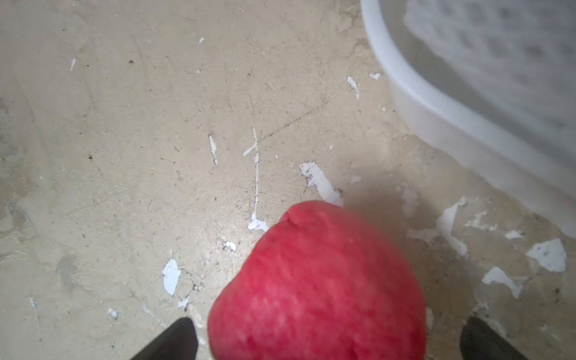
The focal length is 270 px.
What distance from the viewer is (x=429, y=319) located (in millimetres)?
120

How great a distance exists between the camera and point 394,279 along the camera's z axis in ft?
0.268

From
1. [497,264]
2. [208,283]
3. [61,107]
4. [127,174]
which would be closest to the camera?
[497,264]

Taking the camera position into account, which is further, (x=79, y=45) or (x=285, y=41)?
(x=79, y=45)

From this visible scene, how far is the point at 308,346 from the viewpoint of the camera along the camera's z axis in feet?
0.243

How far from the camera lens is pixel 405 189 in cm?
13.1

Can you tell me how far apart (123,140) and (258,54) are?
10.3 centimetres

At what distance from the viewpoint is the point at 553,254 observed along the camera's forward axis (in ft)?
0.347

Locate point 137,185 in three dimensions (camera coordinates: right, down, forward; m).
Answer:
(-0.091, 0.003, 0.186)

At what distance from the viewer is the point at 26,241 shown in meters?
0.210

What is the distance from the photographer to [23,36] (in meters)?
0.243

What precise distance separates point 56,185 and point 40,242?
0.035m

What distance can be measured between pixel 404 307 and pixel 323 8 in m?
0.155

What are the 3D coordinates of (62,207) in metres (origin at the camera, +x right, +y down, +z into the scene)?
(-0.145, 0.017, 0.204)

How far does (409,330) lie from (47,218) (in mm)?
232

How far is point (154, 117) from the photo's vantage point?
7.48 inches

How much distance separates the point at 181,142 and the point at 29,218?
0.121 metres

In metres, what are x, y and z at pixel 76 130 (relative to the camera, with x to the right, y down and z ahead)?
(-0.141, -0.031, 0.210)

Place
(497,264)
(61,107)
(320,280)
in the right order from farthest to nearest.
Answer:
(61,107) > (497,264) > (320,280)

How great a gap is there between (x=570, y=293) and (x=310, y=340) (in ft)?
0.388

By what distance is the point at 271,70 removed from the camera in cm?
16.7

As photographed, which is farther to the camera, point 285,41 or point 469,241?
point 285,41
